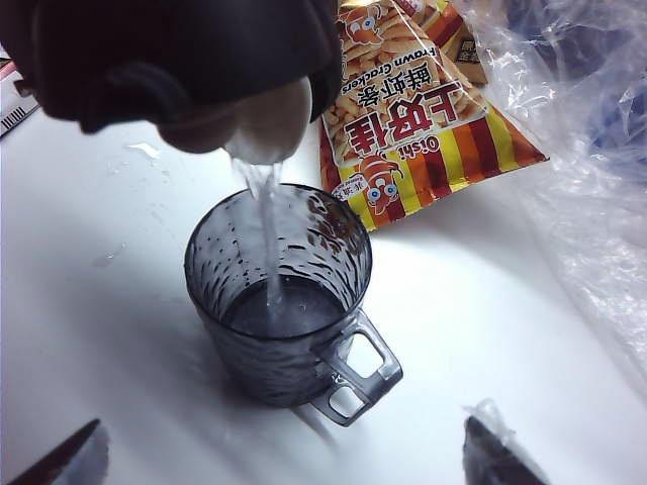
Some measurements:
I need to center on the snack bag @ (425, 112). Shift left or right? right
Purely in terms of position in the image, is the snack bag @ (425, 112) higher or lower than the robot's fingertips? higher
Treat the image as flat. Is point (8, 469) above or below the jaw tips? below
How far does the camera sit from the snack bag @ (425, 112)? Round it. approx. 0.30 m
